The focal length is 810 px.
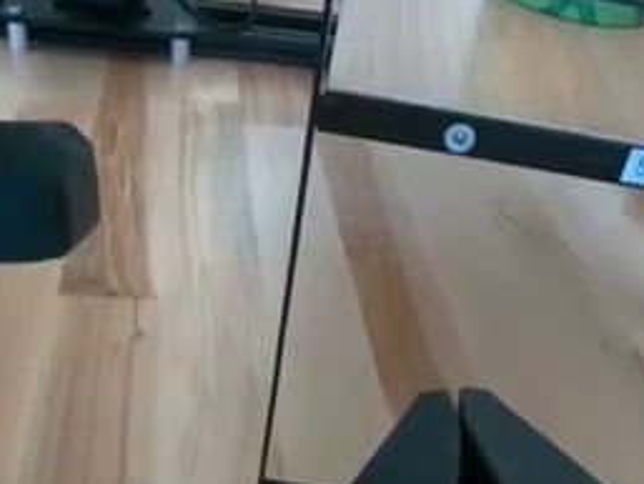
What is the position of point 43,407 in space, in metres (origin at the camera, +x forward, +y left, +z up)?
(0.297, 0.100, -0.060)

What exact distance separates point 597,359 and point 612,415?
1.44 inches

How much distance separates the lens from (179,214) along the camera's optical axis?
419mm

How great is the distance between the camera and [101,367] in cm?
31.9

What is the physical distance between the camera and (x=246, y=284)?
0.376 metres

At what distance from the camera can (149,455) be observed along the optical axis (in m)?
0.284

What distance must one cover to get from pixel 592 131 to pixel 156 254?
0.785ft

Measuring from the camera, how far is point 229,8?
2.045ft

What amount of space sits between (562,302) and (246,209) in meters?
0.168

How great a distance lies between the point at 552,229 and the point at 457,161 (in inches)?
3.34

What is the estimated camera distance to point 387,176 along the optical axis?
48.8 centimetres

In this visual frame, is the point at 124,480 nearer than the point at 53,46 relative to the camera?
Yes

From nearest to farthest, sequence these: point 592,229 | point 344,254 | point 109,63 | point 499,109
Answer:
1. point 499,109
2. point 344,254
3. point 592,229
4. point 109,63

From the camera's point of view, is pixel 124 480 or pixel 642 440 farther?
pixel 642 440

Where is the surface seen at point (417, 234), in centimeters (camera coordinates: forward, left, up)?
(43.5, -5.1, 0.3)

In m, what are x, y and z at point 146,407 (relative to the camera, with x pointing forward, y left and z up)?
(0.303, 0.064, -0.061)

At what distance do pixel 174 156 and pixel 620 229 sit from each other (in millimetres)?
262

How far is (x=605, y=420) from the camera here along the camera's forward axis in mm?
331

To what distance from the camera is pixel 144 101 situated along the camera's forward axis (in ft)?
1.723

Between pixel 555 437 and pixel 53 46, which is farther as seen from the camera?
pixel 53 46

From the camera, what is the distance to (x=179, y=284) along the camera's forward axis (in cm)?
37.0

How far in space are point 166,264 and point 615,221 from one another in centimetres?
26.8

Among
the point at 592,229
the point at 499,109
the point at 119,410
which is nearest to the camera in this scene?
the point at 499,109
